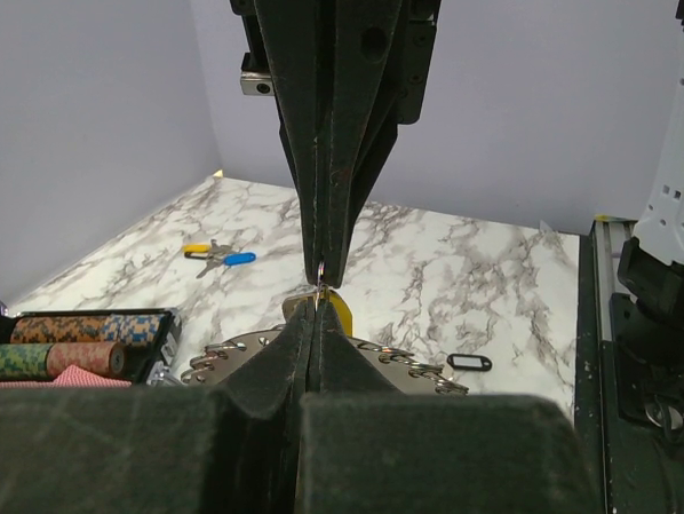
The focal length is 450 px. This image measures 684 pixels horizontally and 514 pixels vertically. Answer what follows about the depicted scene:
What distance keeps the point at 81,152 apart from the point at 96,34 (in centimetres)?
17.6

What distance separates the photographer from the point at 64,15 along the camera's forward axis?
0.608 meters

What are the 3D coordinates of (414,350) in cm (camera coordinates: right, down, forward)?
(8.3, 10.7, 51.3)

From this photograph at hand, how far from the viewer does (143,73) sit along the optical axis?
0.748 m

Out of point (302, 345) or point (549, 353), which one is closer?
point (302, 345)

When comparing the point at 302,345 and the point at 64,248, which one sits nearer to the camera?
the point at 302,345

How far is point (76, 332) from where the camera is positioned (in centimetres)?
49.7

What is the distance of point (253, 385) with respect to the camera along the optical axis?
0.262ft

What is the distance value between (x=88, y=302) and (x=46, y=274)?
113 millimetres

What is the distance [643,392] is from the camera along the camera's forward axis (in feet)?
1.457

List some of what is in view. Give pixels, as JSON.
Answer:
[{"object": "yellow-tagged key", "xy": [339, 307]}]

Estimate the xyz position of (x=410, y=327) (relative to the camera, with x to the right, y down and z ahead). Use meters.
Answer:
(0.083, 0.086, 0.546)

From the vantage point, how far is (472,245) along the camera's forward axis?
2.263ft

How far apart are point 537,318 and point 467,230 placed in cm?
21.8

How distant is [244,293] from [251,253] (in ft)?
0.305

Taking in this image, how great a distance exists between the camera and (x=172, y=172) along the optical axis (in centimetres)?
85.4

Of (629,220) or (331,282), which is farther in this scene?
(629,220)

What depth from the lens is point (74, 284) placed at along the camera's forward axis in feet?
2.118
